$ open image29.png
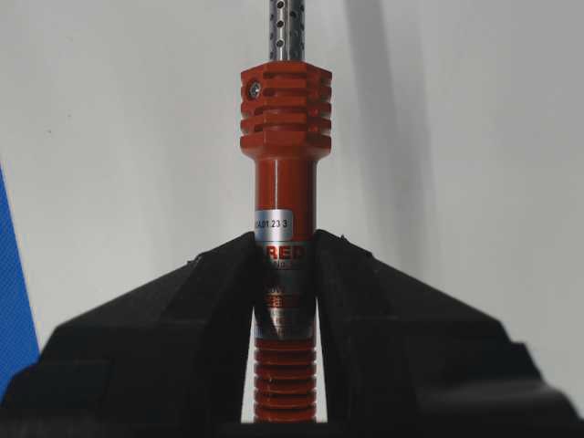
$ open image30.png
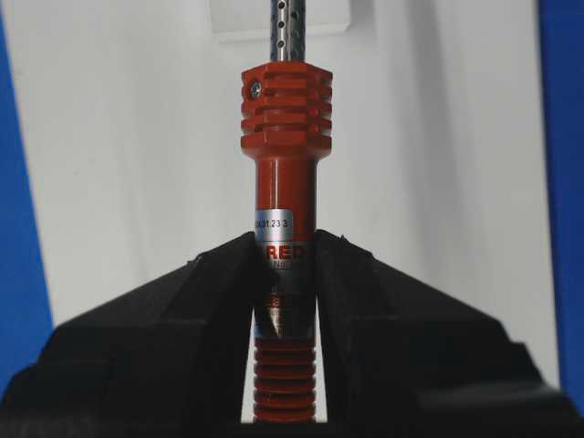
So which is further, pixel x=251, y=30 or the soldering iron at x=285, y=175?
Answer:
pixel x=251, y=30
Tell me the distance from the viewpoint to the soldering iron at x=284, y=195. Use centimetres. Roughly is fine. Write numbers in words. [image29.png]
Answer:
fifteen centimetres
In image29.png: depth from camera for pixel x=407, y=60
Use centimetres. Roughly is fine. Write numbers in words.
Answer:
twenty-two centimetres
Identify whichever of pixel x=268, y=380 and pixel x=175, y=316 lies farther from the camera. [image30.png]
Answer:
pixel x=268, y=380
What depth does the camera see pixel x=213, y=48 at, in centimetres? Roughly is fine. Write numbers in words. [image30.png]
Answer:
twenty-five centimetres
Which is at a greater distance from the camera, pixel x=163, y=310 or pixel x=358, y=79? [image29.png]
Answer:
pixel x=358, y=79
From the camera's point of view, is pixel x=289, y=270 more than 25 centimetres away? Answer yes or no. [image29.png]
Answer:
no
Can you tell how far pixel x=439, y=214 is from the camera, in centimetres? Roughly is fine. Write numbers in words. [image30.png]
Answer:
twenty-seven centimetres
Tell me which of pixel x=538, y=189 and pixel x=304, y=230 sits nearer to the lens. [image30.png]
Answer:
pixel x=304, y=230
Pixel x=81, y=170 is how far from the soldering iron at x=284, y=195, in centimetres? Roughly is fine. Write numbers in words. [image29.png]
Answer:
ten centimetres
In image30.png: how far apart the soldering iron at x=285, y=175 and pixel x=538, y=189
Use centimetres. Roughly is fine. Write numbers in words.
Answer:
sixteen centimetres
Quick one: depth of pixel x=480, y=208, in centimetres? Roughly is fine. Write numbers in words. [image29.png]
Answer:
twenty-three centimetres
